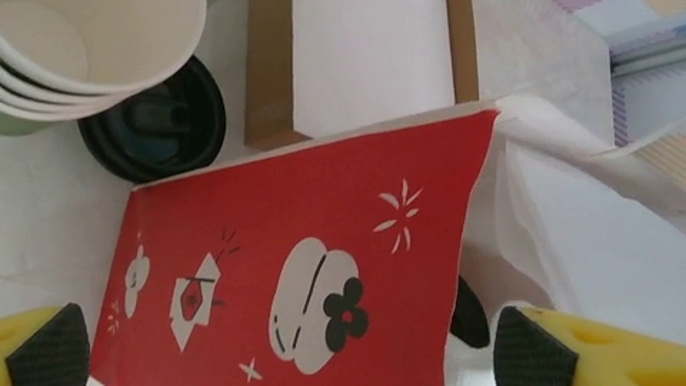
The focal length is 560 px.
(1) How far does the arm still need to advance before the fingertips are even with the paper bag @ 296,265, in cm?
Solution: 8.0
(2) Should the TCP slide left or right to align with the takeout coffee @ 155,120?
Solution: left
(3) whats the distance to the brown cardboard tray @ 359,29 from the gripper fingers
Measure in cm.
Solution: 37.6
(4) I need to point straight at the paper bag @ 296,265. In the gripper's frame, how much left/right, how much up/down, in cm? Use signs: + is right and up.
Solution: 0.2, -5.2
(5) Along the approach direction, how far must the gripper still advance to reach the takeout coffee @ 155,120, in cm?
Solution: 24.4
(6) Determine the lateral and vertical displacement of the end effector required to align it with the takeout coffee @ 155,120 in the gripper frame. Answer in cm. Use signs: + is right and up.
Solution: -8.2, -7.7
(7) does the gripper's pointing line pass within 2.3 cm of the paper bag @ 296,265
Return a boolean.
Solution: False
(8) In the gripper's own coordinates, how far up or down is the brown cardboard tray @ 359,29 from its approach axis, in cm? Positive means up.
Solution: -5.6
